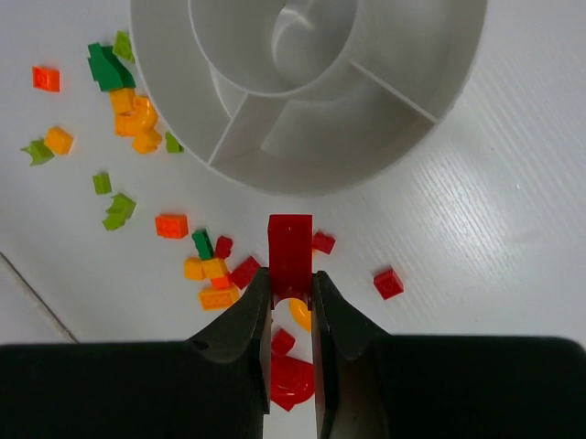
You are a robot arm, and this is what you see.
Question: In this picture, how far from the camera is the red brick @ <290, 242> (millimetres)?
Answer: Its depth is about 130 mm.

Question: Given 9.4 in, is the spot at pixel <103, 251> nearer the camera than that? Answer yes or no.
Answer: No.

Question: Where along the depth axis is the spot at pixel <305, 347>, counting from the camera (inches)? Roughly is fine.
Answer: That's 12 in.

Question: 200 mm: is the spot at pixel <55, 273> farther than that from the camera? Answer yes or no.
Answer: Yes.

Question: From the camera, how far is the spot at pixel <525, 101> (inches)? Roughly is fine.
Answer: It's roughly 8 in from the lens.

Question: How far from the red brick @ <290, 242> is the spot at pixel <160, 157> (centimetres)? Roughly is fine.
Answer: The distance is about 19 cm.

